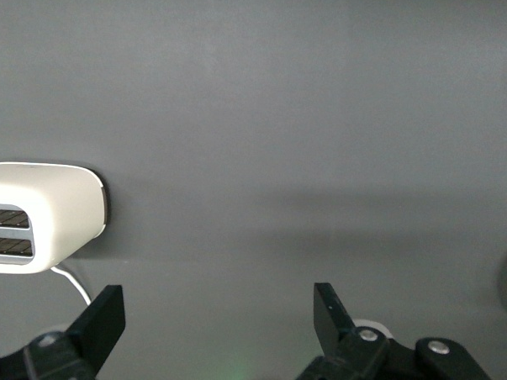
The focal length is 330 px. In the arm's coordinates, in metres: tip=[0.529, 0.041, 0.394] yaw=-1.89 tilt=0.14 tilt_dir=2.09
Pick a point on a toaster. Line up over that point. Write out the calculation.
Toaster: at (31, 217)
Going straight down, the gripper lands at: (257, 172)
Offset right in the picture ≈ -0.290 m
Offset up in the picture ≈ -0.031 m
Picture right, in the arm's axes = (cos(yaw), sin(yaw)) = (cos(-1.89), sin(-1.89)) = (-0.314, -0.949)
Picture up, in the arm's axes = (-sin(yaw), cos(yaw)) = (0.949, -0.314)
Move = offset right * picture right + offset up * picture up = -0.290 * (-0.314, -0.949) + (-0.031) * (0.949, -0.314) = (0.062, 0.285) m
Goal = tip + move = (0.529, 0.041) + (0.062, 0.285) = (0.591, 0.326) m
Distance to move = sqrt(0.062^2 + 0.285^2) = 0.292 m
Lined up to begin with (within 0.02 m)? 0.292 >= 0.02, so no
